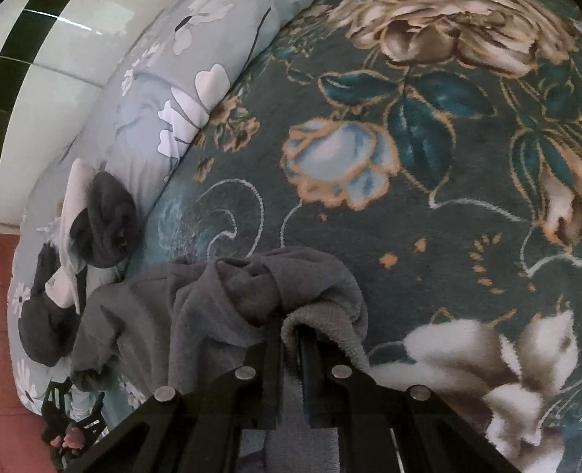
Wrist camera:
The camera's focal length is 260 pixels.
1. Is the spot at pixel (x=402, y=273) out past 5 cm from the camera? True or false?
true
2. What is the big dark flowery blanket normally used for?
It is normally used to cover a bed and keep people warm.
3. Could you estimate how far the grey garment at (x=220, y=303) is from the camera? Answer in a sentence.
The z-distance from the camera to the grey garment at (x=220, y=303) is 12.1 cm.
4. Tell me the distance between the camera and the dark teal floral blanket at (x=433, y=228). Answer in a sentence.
Looking through the camera, the dark teal floral blanket at (x=433, y=228) is about 12.0 cm away.
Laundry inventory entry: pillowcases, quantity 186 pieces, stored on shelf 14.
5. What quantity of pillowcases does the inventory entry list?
186 pieces
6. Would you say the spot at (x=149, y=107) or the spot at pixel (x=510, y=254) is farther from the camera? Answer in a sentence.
Of the spot at (x=149, y=107) and the spot at pixel (x=510, y=254), the camera is farther from the spot at (x=149, y=107).
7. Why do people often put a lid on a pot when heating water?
A lid traps heat and steam, so the water boils sooner.
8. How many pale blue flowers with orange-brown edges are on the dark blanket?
There is one pale blue flower with orange-brown edges.
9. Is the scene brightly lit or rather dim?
The scene looks rather dim, with soft and muted light.
